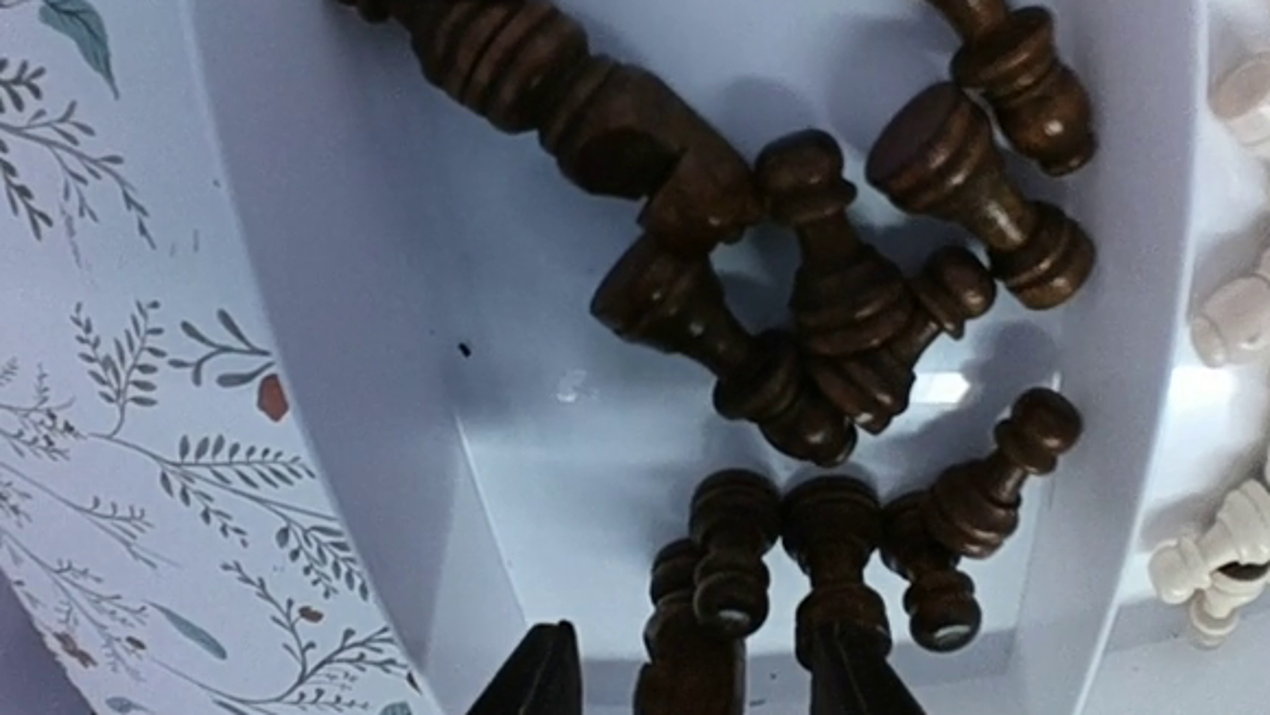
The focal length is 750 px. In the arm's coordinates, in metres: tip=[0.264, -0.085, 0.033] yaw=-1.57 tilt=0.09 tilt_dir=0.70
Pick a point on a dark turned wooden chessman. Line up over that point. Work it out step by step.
Dark turned wooden chessman: pixel (663, 298)
Spot straight below the gripper: (699, 606)
Error right in the picture ≈ -0.005 m
Error up in the picture ≈ 0.047 m
Picture right, in the arm's axes = (cos(yaw), sin(yaw)) = (cos(-1.57), sin(-1.57)) = (0.001, -1.000)
Picture up, in the arm's axes = (-sin(yaw), cos(yaw)) = (1.000, 0.001)
Move = error right · picture right + error up · picture up = -0.005 · (0.001, -1.000) + 0.047 · (1.000, 0.001) = (0.047, 0.005) m
Goal = tip + move = (0.264, -0.085) + (0.047, 0.005) = (0.311, -0.080) m
Length of the move = √(0.047² + 0.005²) = 0.047 m
Already lined up (within 0.02 m)? 0.047 ≥ 0.02, so no
